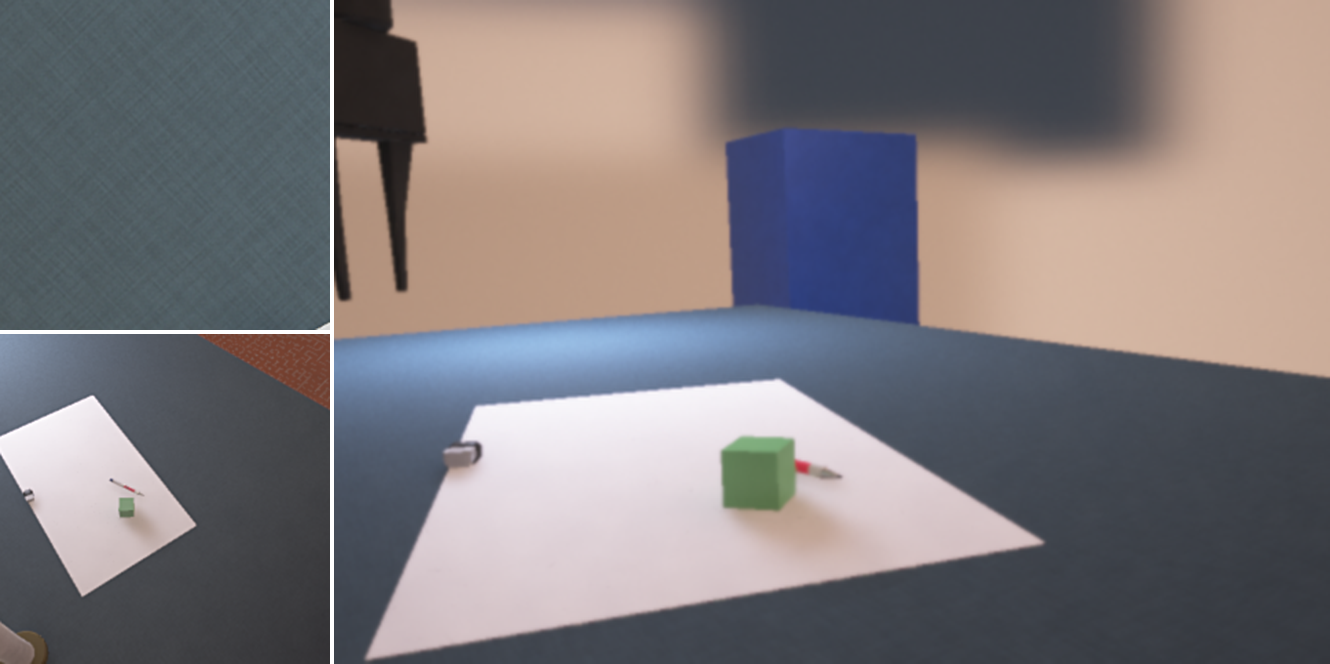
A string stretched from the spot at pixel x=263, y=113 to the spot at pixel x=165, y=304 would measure 0.07 metres.
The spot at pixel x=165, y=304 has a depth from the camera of 0.26 metres.
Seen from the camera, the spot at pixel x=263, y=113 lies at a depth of 0.25 metres.
